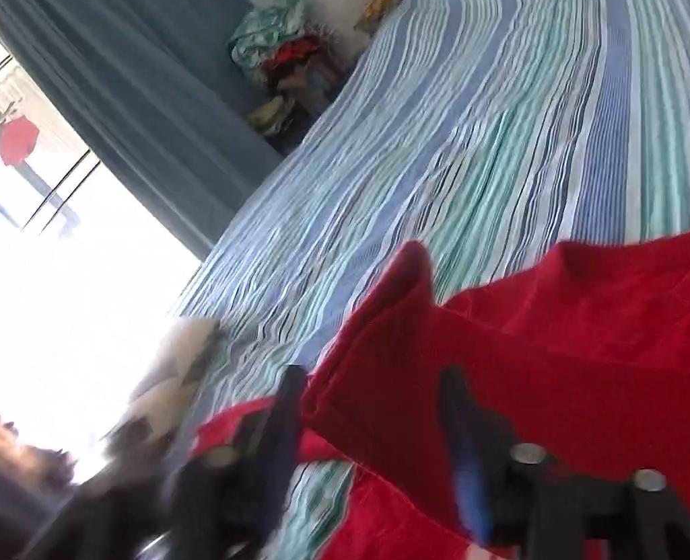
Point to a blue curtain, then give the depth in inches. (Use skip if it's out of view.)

[122, 64], 59.5in

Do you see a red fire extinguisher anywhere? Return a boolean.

false

